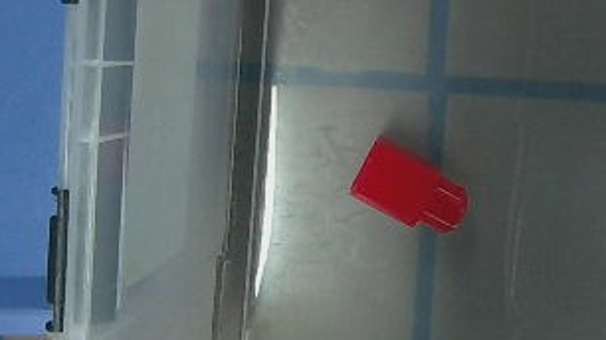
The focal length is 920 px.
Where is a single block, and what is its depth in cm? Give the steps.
Location: (408, 188)
Edges: (363, 163), (461, 219)
Size in pixels = sqrt((461 - 363)**2 + (219 - 163)**2) = 113 px
Actual size ~ 5.7 cm
Depth = focal length * actual size / size in pixels = 920 * 5.7 / 113 = 46.4 cm
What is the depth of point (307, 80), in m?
0.490
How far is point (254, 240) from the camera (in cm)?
50.0
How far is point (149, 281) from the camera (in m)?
0.398
